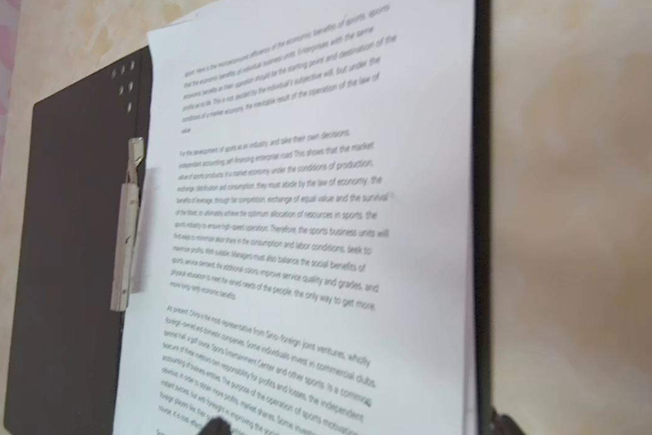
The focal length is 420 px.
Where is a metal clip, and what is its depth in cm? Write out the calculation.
Pixel: (130, 192)
Edge pixels: (119, 311), (135, 137)
Span in the image = √((135 - 119)² + (311 - 137)²) = 175 px
Actual span ≈ 10.2 cm
Distance from the camera = focal length × actual span / span in the image = 420 × 10.2 / 175 = 24.5 cm
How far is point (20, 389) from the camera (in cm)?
39.4
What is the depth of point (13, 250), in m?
0.448
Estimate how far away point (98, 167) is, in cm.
32.9
